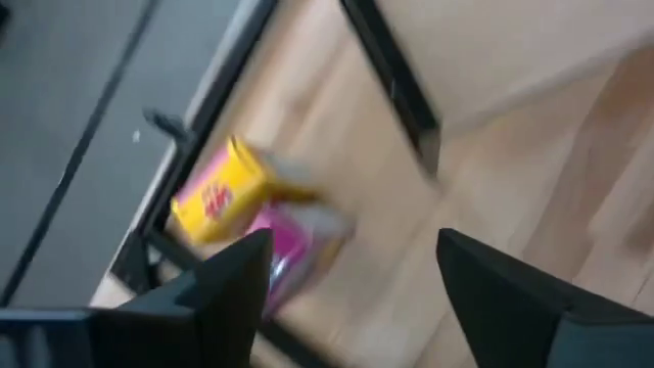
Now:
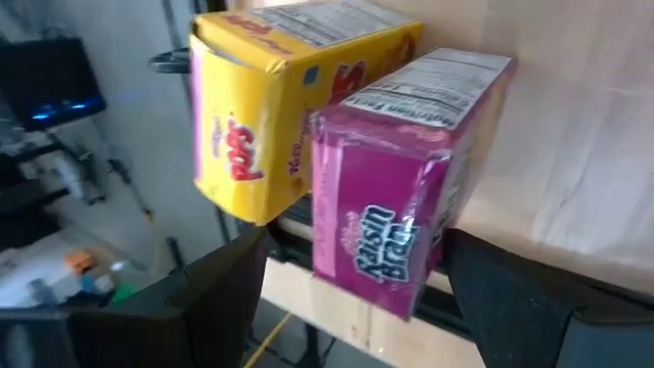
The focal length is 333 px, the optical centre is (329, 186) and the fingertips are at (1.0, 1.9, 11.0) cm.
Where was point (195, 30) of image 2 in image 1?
[234, 142]
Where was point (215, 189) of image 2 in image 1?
[185, 213]
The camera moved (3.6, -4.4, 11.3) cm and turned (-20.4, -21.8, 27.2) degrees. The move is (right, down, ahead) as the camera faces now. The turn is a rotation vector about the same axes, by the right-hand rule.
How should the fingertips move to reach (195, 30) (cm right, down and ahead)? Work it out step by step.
Match in image 1: (234, 142)
Lens distortion: small
Corrected for the turn = (234, 142) rotated by (20.4, 21.8, -27.2) degrees = (318, 41)
Parallax in x = 318 − 195 = 123 px
Pixels from centre = 318 − 329 = -11 px
Depth = (focal length × move right − pixels from centre × move ahead) / parallax = (333 × 3.6 − (-11) × 11.3) / 123 = (1198.8 − (-124.3)) / 123 = 1323.1 / 123 = 10.8 cm
Right of the camera = (x − centre x) × depth / focal length = (195 − 329) × 10.8 / 333 = -4.3 cm
Down from the camera = (y − centre y) × depth / focal length = (30 − 186) × 10.8 / 333 = -5.1 cm
From the fingertips = (right, down, depth) − fingertips = (-4.3, -5.1, 10.8) − (1.0, 1.9, 11.0) = (-5.3, -7.0, -0.2) cm
Would the fingertips close on that exact spot? no
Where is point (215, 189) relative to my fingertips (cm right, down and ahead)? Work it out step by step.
Match in image 1: (185, 213)
Lens distortion: small
Corrected for the turn = (185, 213) rotated by (20.4, 21.8, -27.2) degrees = (315, 128)
Parallax in x = 315 − 215 = 100 px
Pixels from centre = 315 − 329 = -14 px
Depth = (focal length × move right − pixels from centre × move ahead) / parallax = (333 × 3.6 − (-14) × 11.3) / 100 = (1198.8 − (-158.2)) / 100 = 1357 / 100 = 13.6 cm
Right of the camera = (x − centre x) × depth / focal length = (215 − 329) × 13.6 / 333 = -4.7 cm
Down from the camera = (y − centre y) × depth / focal length = (189 − 186) × 13.6 / 333 = 0.1 cm
From the fingertips = (right, down, depth) − fingertips = (-4.7, 0.1, 13.6) − (1.0, 1.9, 11.0) = (-5.7, -1.8, 2.6) cm
Would the fingertips close on that exact spot? no
